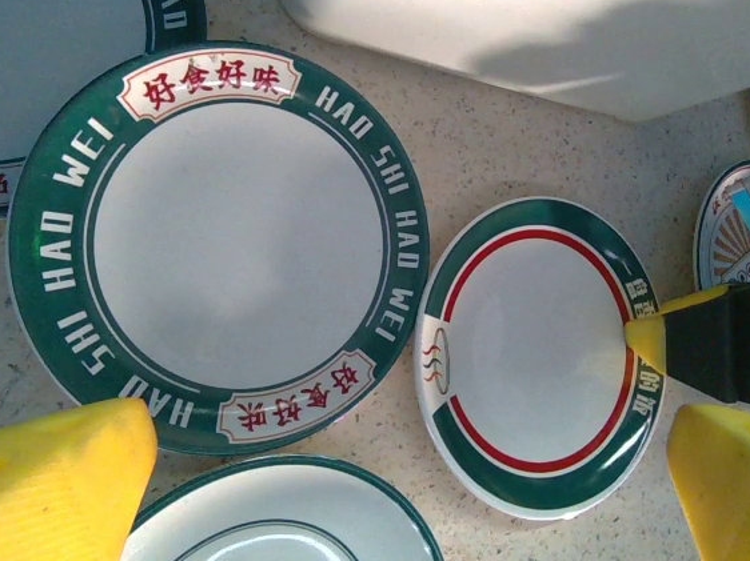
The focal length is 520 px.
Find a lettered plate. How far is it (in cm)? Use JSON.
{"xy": [219, 233], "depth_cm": 24.6}
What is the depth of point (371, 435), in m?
0.266
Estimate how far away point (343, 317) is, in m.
0.264
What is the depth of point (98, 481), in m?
0.079
